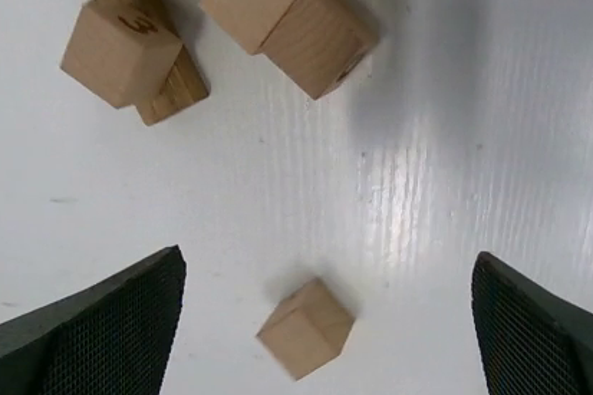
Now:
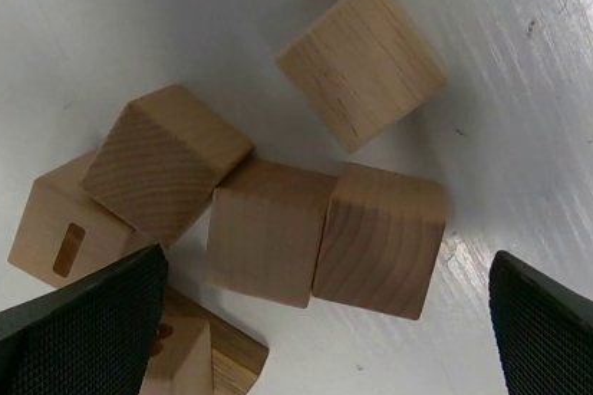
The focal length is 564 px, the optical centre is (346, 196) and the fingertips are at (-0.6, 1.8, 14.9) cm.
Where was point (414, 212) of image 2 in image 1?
[350, 25]
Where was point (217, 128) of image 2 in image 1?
out of view
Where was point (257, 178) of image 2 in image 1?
out of view
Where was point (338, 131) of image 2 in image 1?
out of view
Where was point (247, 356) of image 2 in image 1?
[193, 86]
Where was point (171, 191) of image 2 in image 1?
out of view
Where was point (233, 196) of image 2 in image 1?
out of view
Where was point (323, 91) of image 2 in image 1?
out of view
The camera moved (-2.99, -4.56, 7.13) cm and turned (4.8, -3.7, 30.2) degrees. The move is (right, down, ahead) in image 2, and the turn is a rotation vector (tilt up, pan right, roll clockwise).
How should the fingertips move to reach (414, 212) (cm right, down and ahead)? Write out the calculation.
Same point in image 1: (350, 25)
Lens distortion: small
Corrected for the turn = (350, 25) rotated by (-4.8, 3.7, -30.2) degrees = (312, 85)
Parallax in y = 85 - 212 = -127 px
Pixels from centre = 85 - 196 = -111 px
Depth = (focal length * move down - pixels from centre * move ahead) / parallax = (564 * (-4.56) - (-111) * 7.13) / (-127) = (-2571.84 - (-791.43)) / (-127) = -1780.41 / (-127) = 14.0 cm
Right of the camera = (x - centre x) * depth / focal length = (414 - 346) * 14.0 / 564 = 1.7 cm
Down from the camera = (y - centre y) * depth / focal length = (212 - 196) * 14.0 / 564 = 0.4 cm
Offset = (right, down, depth) - fingertips = (1.7, 0.4, 14.0) - (-0.6, 1.8, 14.9) = (2.3, -1.4, -0.9) cm
Would closing now pinch that exact spot? maybe
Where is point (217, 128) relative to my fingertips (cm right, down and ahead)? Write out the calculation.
Same point in image 1: out of view, so can't triangulate
Depth ~ 15.9 cm
Right of the camera = (x - centre x) * depth / focal length = (217 - 346) * 15.9 / 564 = -3.6 cm
Down from the camera = (y - centre y) * depth / focal length = (128 - 196) * 15.9 / 564 = -1.9 cm
Offset = (right, down, depth) - fingertips = (-3.6, -1.9, 15.9) - (-0.6, 1.8, 14.9) = (-3.0, -3.7, 1.0) cm
Would closing now pinch that exact spot? no
